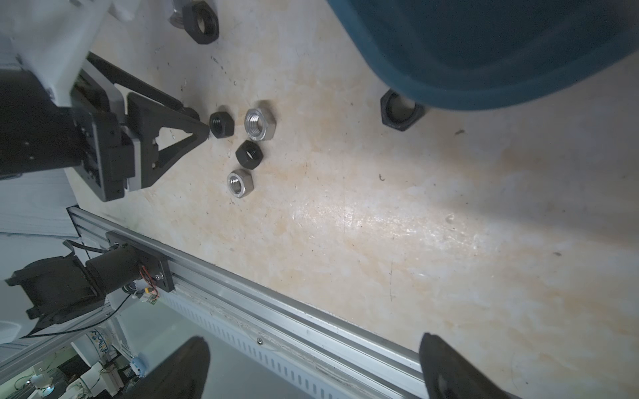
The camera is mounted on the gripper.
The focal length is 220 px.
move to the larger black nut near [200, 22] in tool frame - left by 94 millimetres / up by 135 millimetres / forward by 162 millimetres
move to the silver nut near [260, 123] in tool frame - left by 49 millimetres / up by 65 millimetres / forward by 144 millimetres
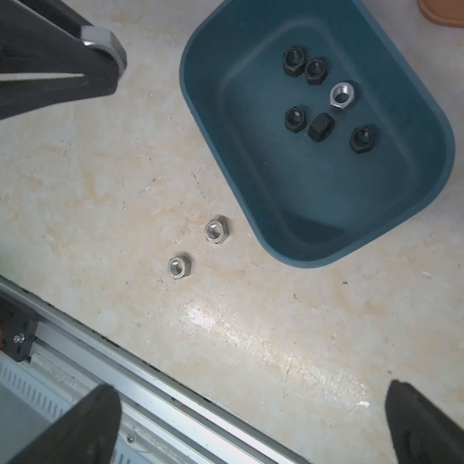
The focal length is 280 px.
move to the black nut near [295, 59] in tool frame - right by 41 millimetres / up by 101 millimetres / forward by 281 millimetres
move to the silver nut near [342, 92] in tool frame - right by 87 millimetres / up by 73 millimetres / forward by 250 millimetres
